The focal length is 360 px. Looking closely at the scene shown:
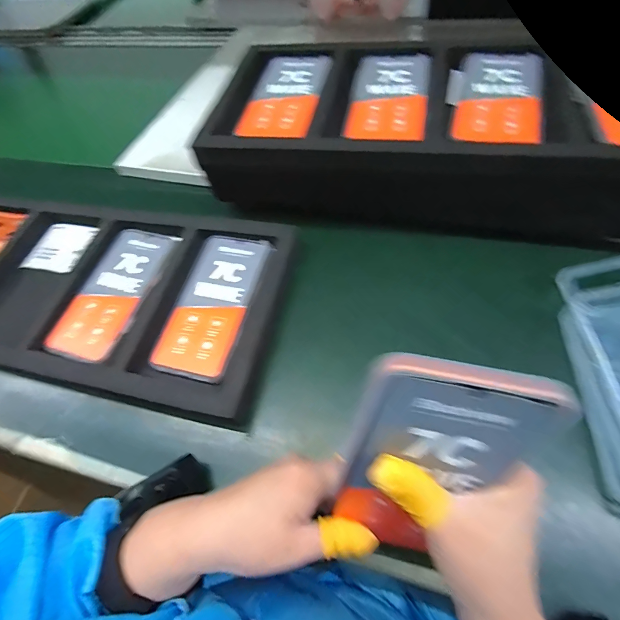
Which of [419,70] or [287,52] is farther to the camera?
[287,52]

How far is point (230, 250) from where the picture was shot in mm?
411

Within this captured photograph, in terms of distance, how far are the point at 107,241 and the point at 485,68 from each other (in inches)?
18.79

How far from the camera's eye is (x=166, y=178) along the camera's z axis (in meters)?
0.51

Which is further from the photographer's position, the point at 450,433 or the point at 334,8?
the point at 334,8

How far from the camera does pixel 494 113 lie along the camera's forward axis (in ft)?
1.16

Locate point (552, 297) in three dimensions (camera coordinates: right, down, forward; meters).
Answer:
(0.242, -0.012, 0.363)

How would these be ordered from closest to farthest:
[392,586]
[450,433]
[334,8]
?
[450,433] → [392,586] → [334,8]

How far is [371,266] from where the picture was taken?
1.381 feet

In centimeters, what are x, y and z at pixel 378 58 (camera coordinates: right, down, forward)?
(8.1, -29.9, 43.1)

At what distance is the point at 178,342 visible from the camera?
36.1cm

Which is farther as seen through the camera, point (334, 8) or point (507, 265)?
point (334, 8)

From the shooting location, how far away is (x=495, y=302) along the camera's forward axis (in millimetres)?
384

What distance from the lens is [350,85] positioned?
16.09 inches

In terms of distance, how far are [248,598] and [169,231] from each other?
1.252 ft

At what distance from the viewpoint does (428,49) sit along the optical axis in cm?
42.7

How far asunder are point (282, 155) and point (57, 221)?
0.34m

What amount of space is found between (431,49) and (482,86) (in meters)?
0.09

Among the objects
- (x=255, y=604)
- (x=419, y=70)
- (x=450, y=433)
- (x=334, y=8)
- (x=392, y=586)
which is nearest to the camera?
(x=450, y=433)

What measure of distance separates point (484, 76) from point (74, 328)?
0.51 meters

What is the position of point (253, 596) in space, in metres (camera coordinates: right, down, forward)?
(-0.047, 0.241, 0.305)

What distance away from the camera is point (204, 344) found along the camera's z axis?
357mm

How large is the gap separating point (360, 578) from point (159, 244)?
42.1 cm
